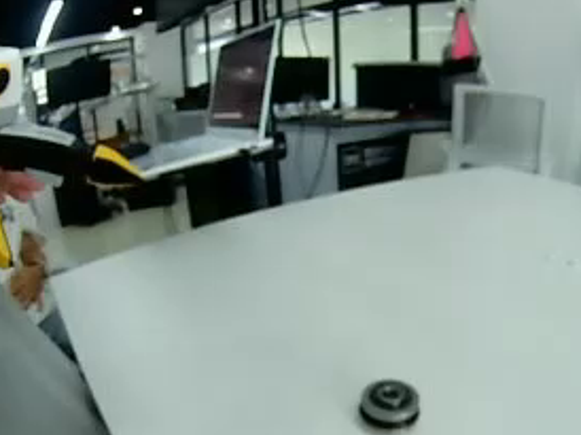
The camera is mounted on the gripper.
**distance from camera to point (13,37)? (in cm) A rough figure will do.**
401 centimetres

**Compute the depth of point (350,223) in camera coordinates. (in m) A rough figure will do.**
0.71 metres

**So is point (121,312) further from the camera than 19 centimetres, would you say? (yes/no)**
yes

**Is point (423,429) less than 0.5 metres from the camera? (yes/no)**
yes

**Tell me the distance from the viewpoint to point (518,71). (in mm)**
2235 millimetres

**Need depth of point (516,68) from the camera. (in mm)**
2238 millimetres

